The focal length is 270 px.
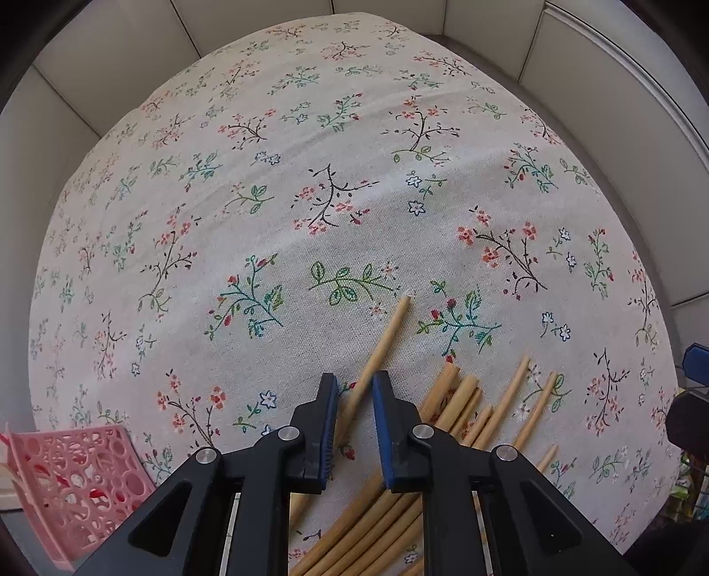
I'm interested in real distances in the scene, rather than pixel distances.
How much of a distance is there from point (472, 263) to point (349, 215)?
72 millimetres

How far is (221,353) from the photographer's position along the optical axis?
134 mm

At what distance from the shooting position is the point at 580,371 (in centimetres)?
11.9

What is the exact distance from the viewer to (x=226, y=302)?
140mm

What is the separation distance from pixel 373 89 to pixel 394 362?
0.213 m

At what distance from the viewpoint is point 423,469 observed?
66 mm

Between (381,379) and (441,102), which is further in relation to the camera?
(441,102)

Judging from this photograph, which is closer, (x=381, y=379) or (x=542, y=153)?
(x=381, y=379)

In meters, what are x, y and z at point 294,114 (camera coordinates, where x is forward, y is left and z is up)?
(0.172, 0.049, 0.157)

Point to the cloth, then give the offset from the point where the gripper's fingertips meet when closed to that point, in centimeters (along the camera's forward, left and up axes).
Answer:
[337, 146], offset (3.0, 1.2, 14.6)

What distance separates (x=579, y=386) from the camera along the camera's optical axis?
11.7 centimetres

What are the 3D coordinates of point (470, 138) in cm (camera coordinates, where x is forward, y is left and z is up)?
(15.3, -8.1, 12.3)

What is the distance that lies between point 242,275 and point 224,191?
0.071m

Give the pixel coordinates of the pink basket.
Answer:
(75, 479)

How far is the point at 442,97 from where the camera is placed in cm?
16.5

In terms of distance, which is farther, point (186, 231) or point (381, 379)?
point (186, 231)

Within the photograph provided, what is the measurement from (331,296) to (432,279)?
0.052 meters

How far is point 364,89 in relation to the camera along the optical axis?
17.3cm

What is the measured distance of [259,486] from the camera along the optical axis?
5.6 centimetres
